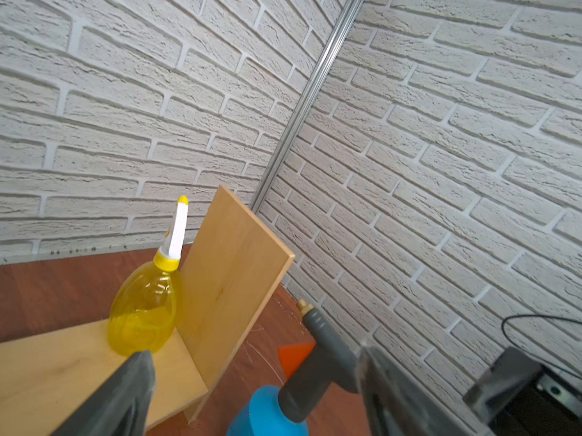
Q1. Would the yellow spray bottle at (143, 320) have to move rightward in the picture to reach its centre?
A1. yes

Q2. From the camera's perspective, should a hand pushing the blue pressure sprayer at (320, 363) sideways away from the gripper start on its left or right side?
A2. left

Q3. Tap the yellow spray bottle at (143, 320) on its left side, camera view. Does the yellow spray bottle at (143, 320) end up farther or closer, relative to the blue pressure sprayer at (320, 363)?
A3. closer

